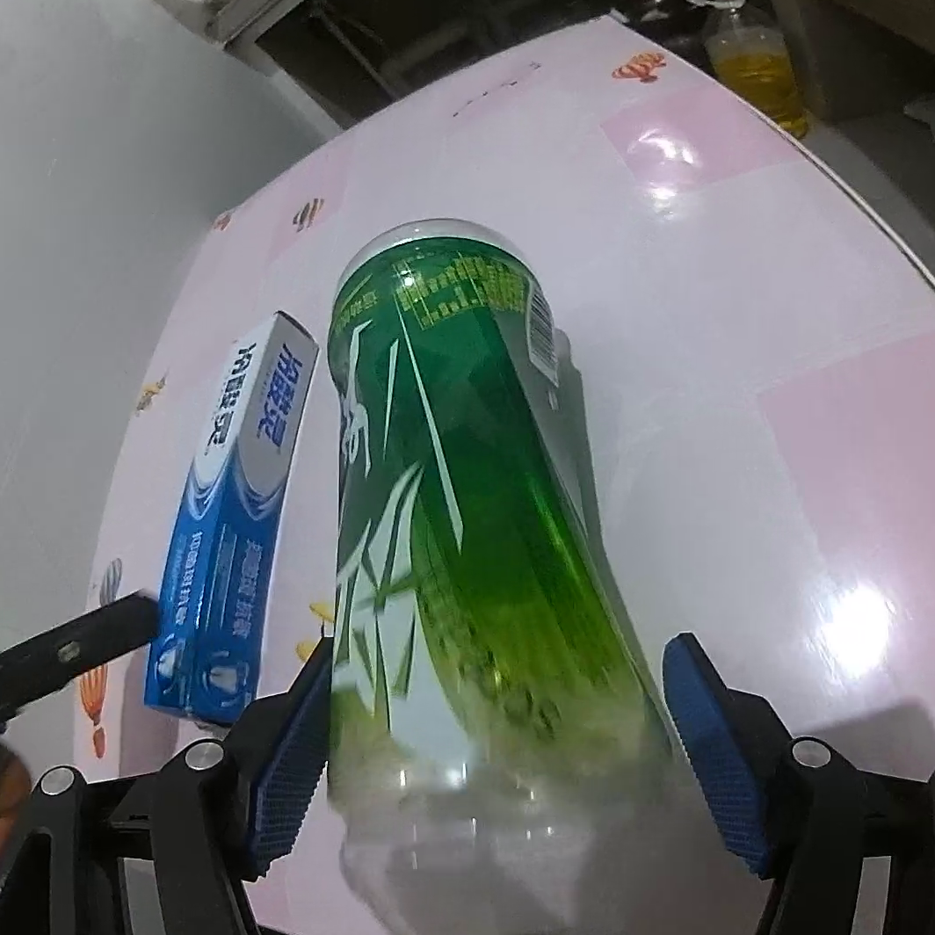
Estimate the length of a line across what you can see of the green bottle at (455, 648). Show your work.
Physical size ~ 5.3 cm
Edges: (334, 648), (626, 648)
Size in the image = 626 - 334 = 292 px
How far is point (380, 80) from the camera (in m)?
1.158
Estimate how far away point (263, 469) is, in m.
0.220
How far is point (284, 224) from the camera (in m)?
0.417
